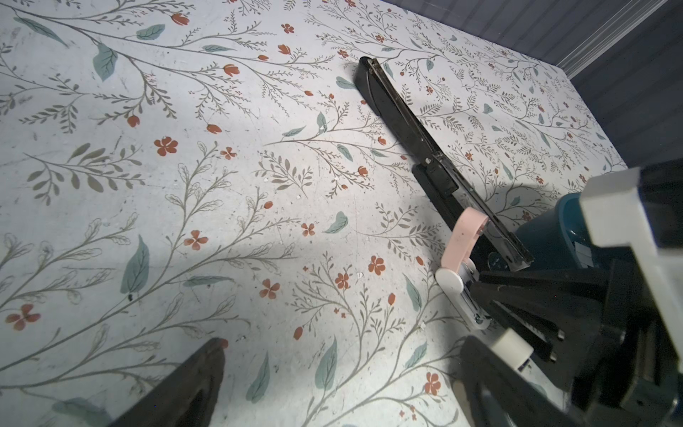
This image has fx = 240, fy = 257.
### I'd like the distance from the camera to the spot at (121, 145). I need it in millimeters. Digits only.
181

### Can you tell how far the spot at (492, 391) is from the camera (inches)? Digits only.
2.9

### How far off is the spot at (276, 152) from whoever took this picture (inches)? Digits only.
8.9

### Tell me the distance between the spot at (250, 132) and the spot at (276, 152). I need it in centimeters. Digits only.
3.0

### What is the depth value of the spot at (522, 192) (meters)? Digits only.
0.342

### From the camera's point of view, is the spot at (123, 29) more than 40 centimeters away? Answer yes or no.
No

